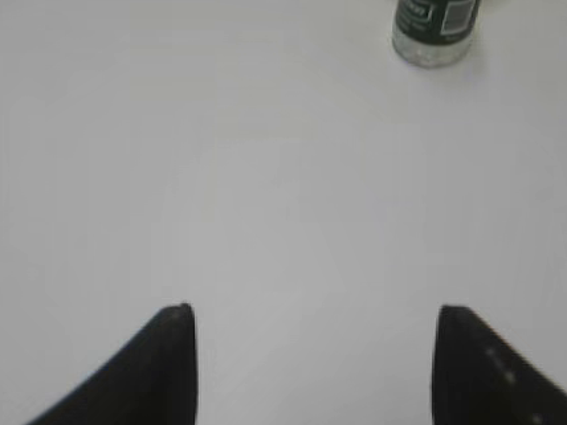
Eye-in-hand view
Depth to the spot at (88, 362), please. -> Roughly 37.3cm.
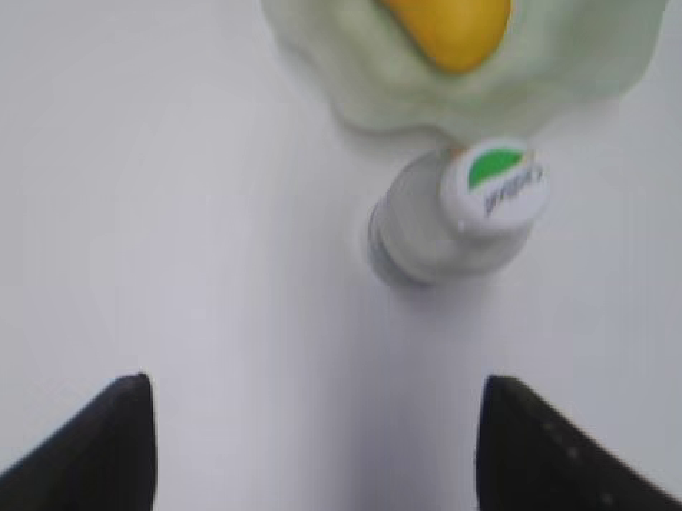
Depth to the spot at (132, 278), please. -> Roughly 38.9cm.
